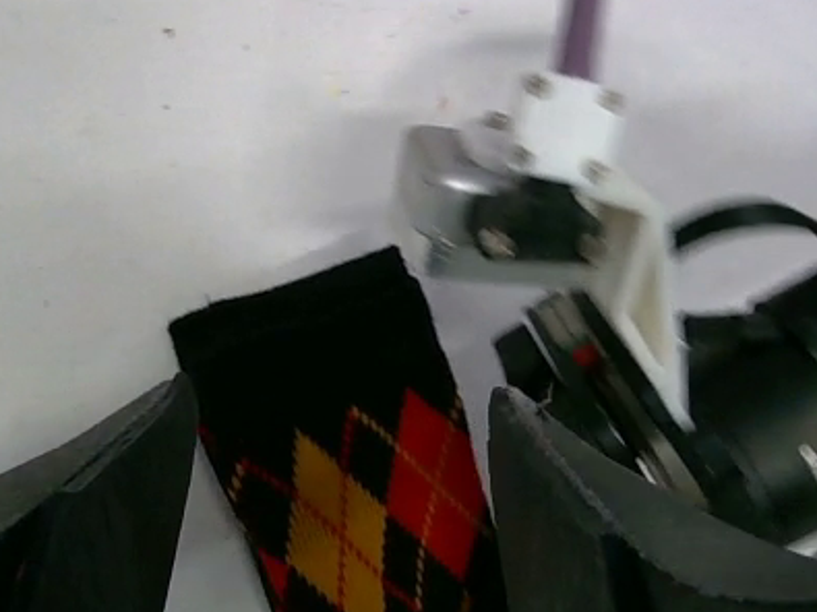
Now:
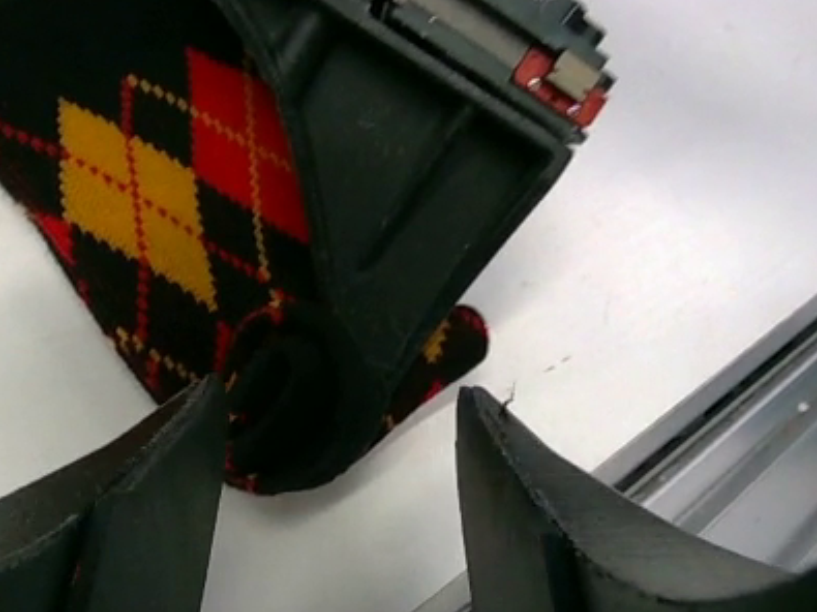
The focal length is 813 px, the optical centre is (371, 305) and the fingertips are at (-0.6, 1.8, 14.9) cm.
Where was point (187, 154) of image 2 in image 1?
[384, 490]
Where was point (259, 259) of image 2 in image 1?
[416, 589]
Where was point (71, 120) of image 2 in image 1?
[303, 457]
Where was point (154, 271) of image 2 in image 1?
out of view
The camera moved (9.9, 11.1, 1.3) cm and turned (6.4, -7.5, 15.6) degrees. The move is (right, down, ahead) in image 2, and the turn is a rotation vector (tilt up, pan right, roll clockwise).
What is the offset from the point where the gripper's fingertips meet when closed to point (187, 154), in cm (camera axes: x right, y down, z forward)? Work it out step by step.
Same point in image 1: (384, 490)
Lens distortion: small
With the camera's turn undone = (384, 490) rotated by (-6.4, 7.5, -15.6) degrees = (557, 565)
Shift in y = 565 - 154 = 411 px
Pixels from centre = 565 - 305 = 260 px
Depth = (focal length * move down - pixels from centre * move ahead) / shift = (813 * 11.1 - 260 * 1.3) / 411 = (9024.3 - 338) / 411 = 8686.3 / 411 = 21.1 cm
Right of the camera = (x - centre x) * depth / focal length = (187 - 371) * 21.1 / 813 = -4.8 cm
Down from the camera = (y - centre y) * depth / focal length = (154 - 305) * 21.1 / 813 = -3.9 cm
From the fingertips = (right, down, depth) - fingertips = (-4.8, -3.9, 21.1) - (-0.6, 1.8, 14.9) = (-4.2, -5.7, 6.2) cm
Would the fingertips close on that exact spot? no
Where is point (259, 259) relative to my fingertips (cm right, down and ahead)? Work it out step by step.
Same point in image 1: (416, 589)
Lens distortion: small
With the camera's turn undone = (416, 589) rotated by (-6.4, 7.5, -15.6) degrees = (621, 663)
Shift in y = 663 - 259 = 404 px
Pixels from centre = 663 - 305 = 358 px
Depth = (focal length * move down - pixels from centre * move ahead) / shift = (813 * 11.1 - 358 * 1.3) / 404 = (9024.3 - 465.4) / 404 = 8558.9 / 404 = 21.2 cm
Right of the camera = (x - centre x) * depth / focal length = (259 - 371) * 21.2 / 813 = -2.9 cm
Down from the camera = (y - centre y) * depth / focal length = (259 - 305) * 21.2 / 813 = -1.2 cm
From the fingertips = (right, down, depth) - fingertips = (-2.9, -1.2, 21.2) - (-0.6, 1.8, 14.9) = (-2.3, -3.0, 6.3) cm
Would the fingertips close on that exact spot? no
